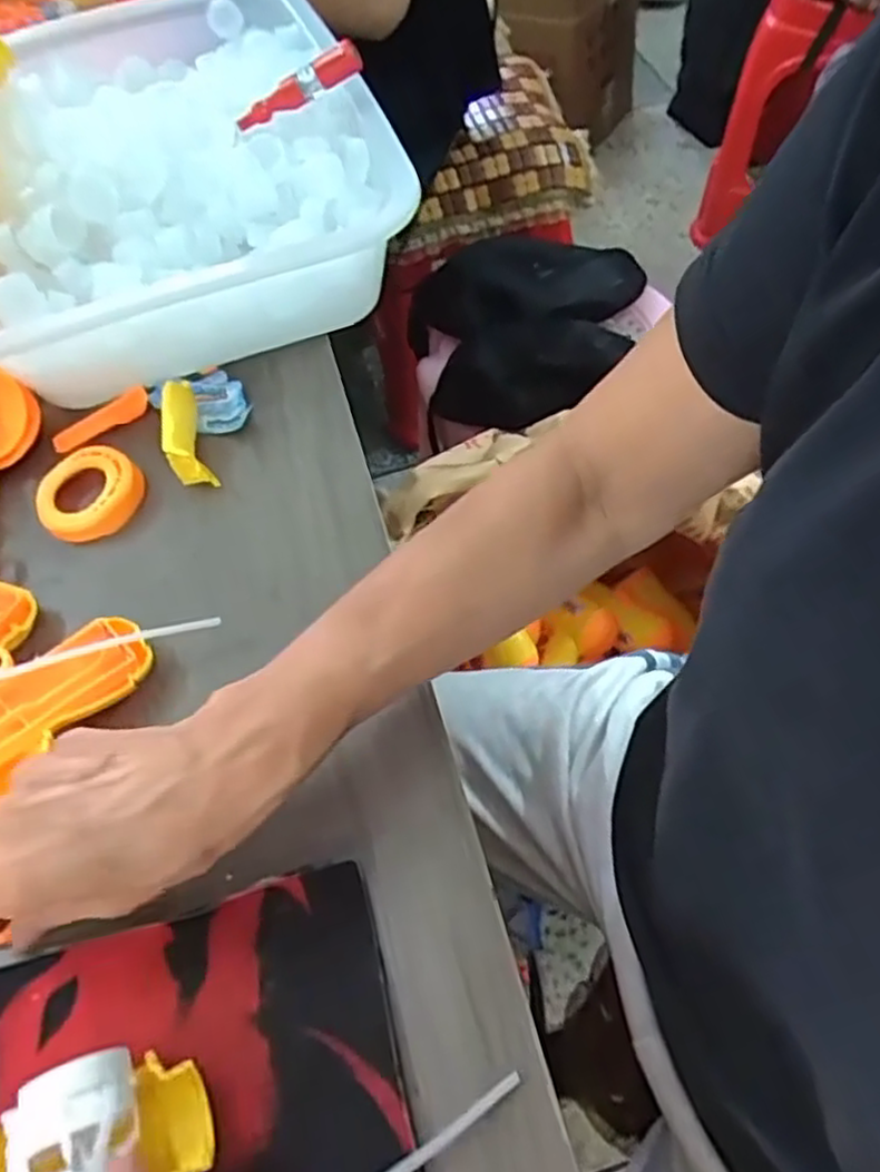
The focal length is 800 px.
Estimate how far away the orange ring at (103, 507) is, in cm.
46.2
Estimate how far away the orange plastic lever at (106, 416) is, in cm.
49.8
